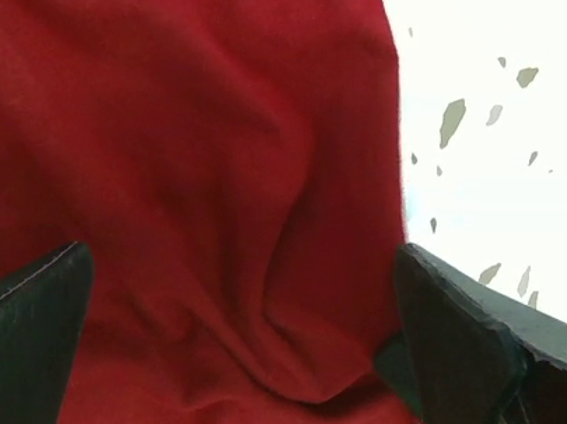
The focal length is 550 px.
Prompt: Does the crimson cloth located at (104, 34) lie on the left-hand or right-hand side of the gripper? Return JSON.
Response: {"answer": "left"}

